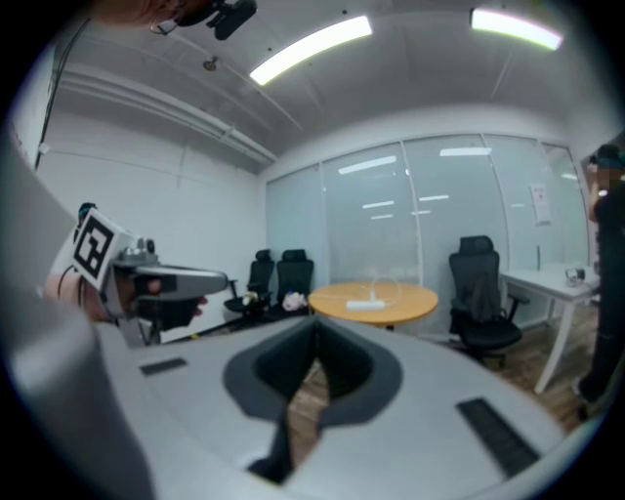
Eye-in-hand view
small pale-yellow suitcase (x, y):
can't see any small pale-yellow suitcase
nearest pick (the surface at (294,250), the strip at (368,306)):
the strip at (368,306)
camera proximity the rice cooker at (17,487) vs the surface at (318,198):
not in this picture
